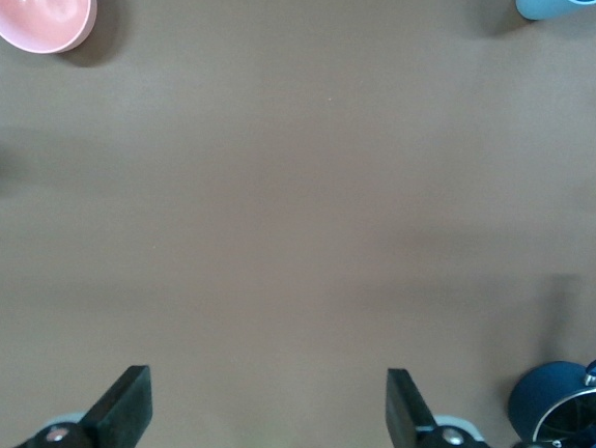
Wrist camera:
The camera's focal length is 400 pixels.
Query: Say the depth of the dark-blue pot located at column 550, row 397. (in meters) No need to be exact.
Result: Approximately 0.58 m
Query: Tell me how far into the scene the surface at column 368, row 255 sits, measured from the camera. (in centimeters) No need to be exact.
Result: Approximately 61 cm
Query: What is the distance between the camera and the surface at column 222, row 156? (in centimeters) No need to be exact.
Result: Approximately 58 cm
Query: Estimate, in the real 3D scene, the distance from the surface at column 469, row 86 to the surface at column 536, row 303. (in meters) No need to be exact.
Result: Approximately 0.35 m
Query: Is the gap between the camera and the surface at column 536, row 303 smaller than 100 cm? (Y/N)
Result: Y
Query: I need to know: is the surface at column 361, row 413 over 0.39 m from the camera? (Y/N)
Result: Y
